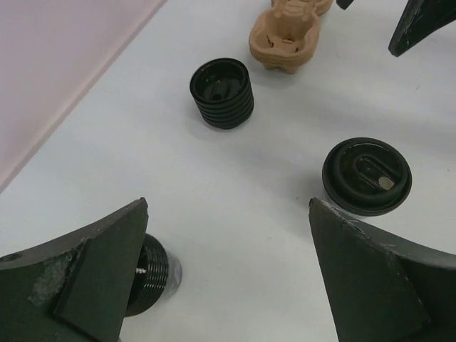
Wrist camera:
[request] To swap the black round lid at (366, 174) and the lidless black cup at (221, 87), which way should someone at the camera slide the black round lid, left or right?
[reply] left
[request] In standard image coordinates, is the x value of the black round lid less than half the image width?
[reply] no
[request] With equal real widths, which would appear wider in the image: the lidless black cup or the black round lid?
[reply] the black round lid
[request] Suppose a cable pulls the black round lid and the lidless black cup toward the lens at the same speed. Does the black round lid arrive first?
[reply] yes
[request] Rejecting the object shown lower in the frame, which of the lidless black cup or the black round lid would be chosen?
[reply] the lidless black cup
